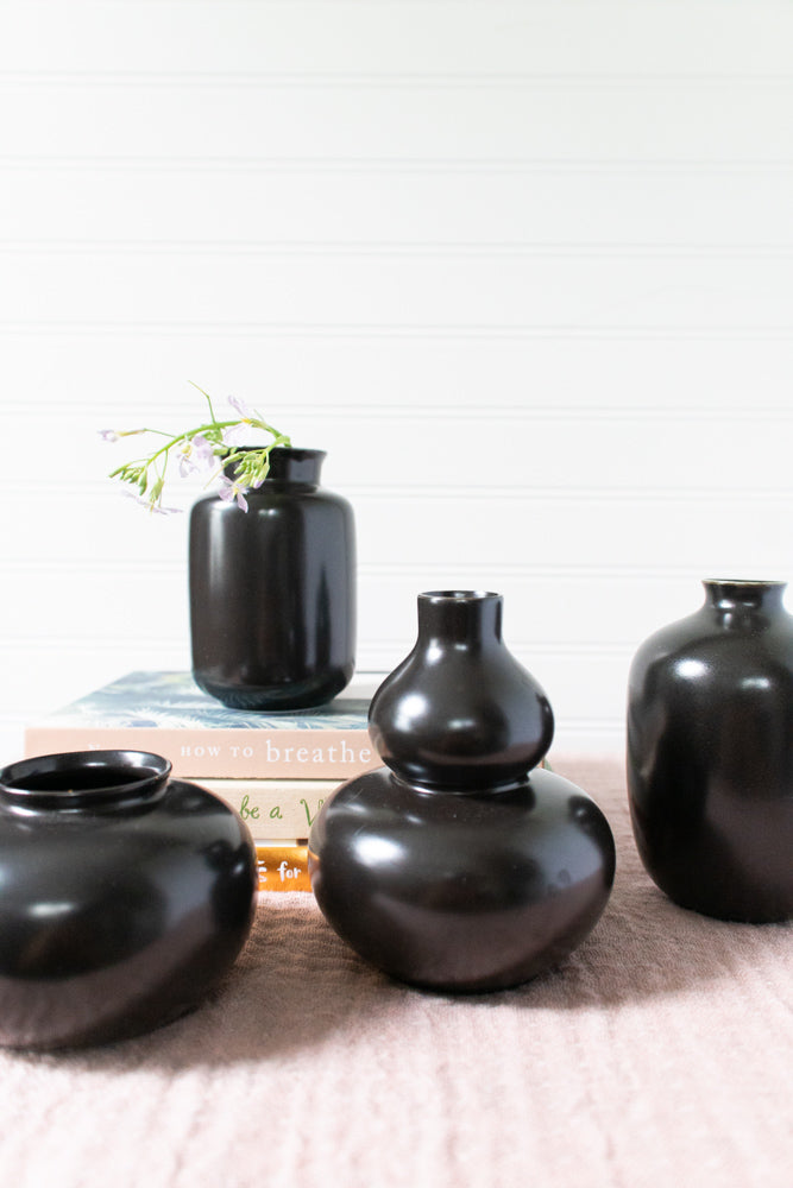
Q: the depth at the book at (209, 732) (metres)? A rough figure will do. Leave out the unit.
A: 0.55
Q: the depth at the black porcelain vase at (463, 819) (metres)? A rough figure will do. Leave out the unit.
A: 0.45
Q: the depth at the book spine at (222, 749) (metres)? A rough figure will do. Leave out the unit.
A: 0.55
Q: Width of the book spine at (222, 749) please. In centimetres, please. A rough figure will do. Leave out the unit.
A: 2
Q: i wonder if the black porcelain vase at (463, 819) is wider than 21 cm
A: No
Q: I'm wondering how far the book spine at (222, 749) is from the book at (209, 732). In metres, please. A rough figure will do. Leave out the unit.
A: 0.01
